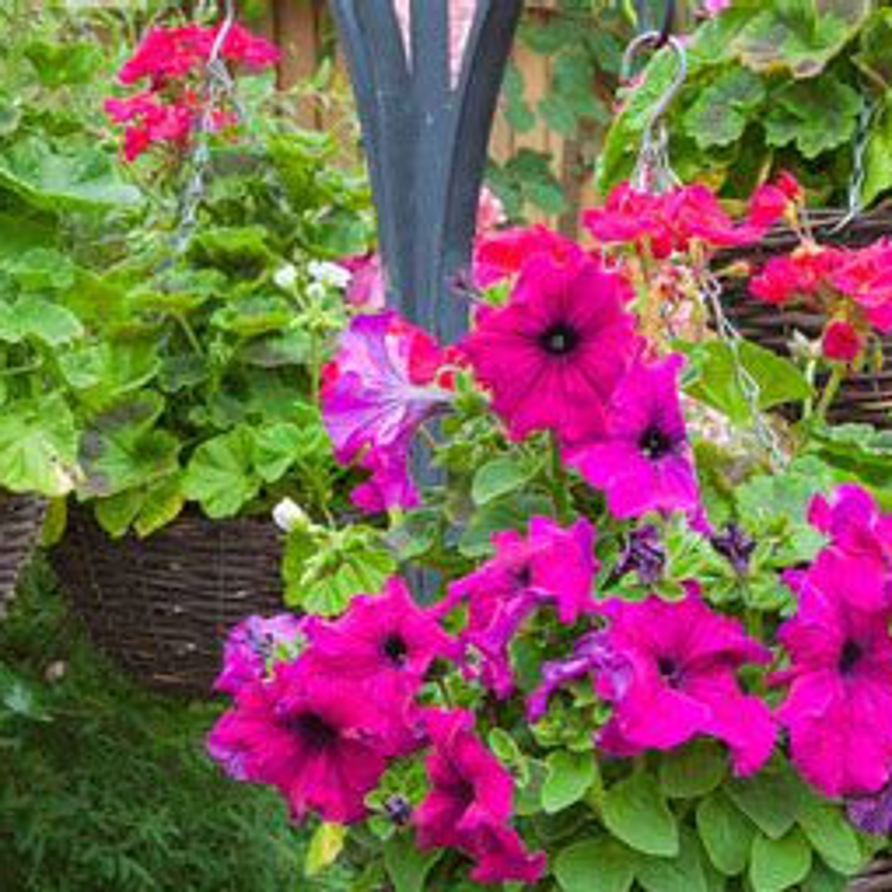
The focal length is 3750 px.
Depth estimate for the leafy plant at [645, 620], please.
(1) 7.2 feet
(2) 4.5 feet
-> 1
Give me the depth of the magenta petunia at [851, 683].
(1) 12.3 feet
(2) 7.2 feet
-> 2
